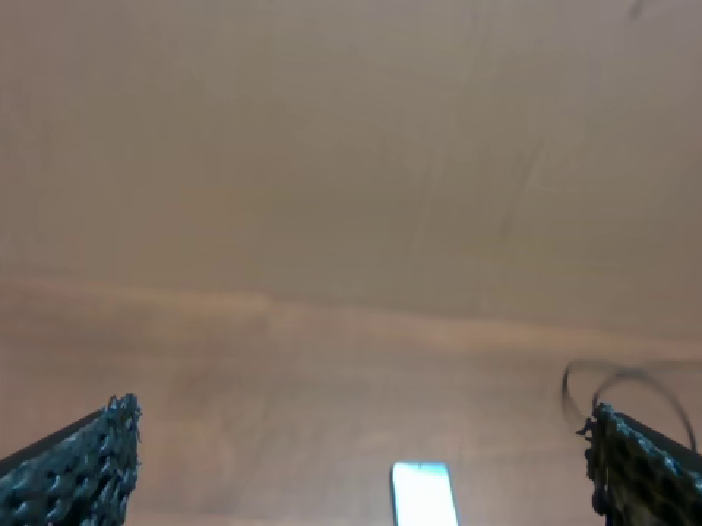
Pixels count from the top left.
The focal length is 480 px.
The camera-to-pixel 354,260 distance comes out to 0.791 m.
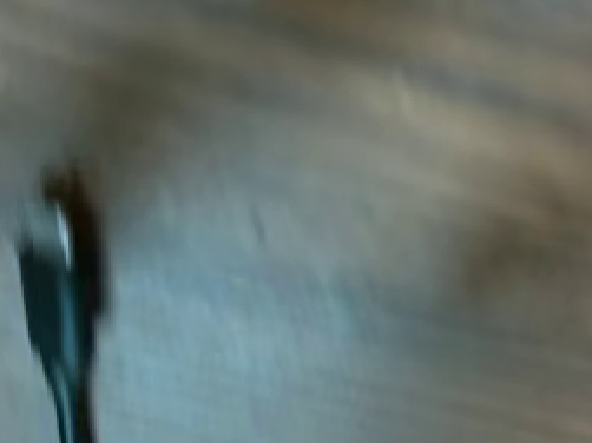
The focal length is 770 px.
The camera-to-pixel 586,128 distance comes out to 0.106 m.
